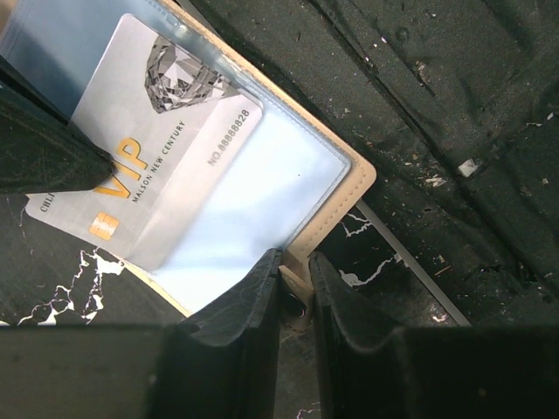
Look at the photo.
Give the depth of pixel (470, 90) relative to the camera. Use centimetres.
12.5
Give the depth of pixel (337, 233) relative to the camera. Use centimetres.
14.5
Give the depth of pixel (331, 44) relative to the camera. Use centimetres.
13.5
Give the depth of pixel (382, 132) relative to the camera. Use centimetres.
14.0
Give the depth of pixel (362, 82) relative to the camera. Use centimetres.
13.7
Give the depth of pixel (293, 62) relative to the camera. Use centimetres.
14.1
